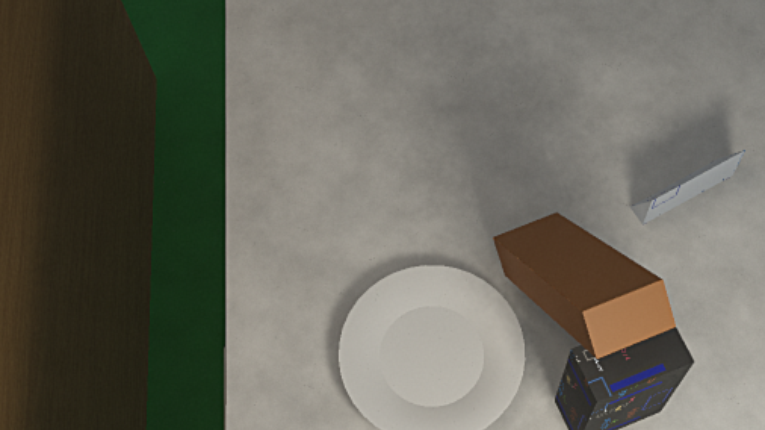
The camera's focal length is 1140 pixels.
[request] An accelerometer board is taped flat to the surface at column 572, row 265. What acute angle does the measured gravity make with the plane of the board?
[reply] 40 deg
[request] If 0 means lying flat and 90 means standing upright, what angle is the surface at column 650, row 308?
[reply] 40 deg
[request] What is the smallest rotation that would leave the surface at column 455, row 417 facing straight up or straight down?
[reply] 18 deg
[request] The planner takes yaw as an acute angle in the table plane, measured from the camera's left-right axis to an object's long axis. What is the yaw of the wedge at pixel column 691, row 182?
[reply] 29 deg
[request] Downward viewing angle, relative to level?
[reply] 66 deg
